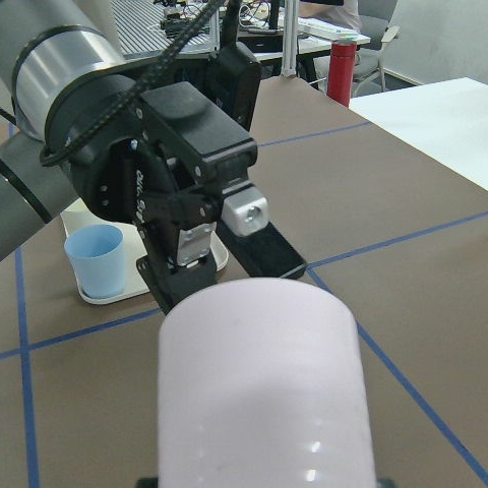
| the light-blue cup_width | 2.8 inches |
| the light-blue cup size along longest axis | 4.0 inches |
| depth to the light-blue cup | 26.3 inches |
